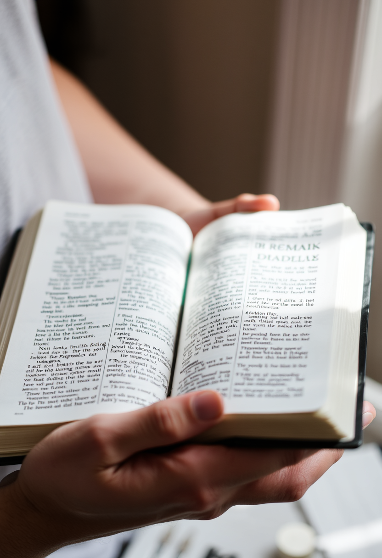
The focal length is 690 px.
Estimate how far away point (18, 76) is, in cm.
65.0
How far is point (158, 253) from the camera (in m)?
0.596
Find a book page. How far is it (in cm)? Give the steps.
Location: (262, 310)
Opposite edges: (237, 411), (287, 212)
Apparent size = √((287 - 237)² + (411 - 212)²) = 205 px
Physical size ≈ 15.5 cm
Depth = focal length · physical size / apparent size = 690 · 15.5 / 205 = 52.2 cm
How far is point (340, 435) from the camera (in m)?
0.443
